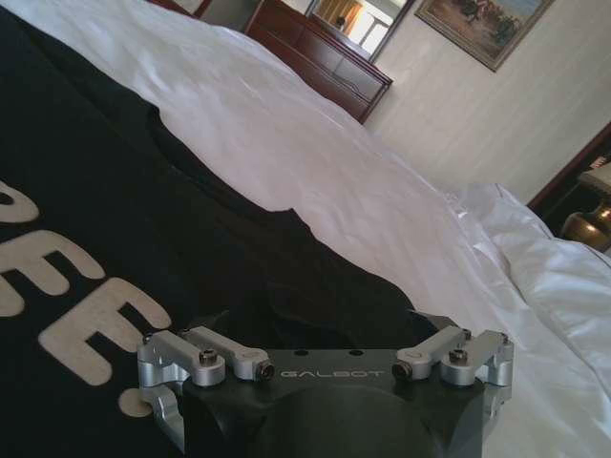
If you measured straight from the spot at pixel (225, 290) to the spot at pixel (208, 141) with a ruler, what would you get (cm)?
21.4 cm.
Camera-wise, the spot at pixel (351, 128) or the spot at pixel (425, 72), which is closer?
The spot at pixel (351, 128).
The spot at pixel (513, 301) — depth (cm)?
59.7 cm.
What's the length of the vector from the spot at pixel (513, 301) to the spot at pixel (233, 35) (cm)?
115.1 cm.
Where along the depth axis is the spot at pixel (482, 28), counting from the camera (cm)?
287.2 cm.
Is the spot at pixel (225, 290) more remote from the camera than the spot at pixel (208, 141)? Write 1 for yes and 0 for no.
0
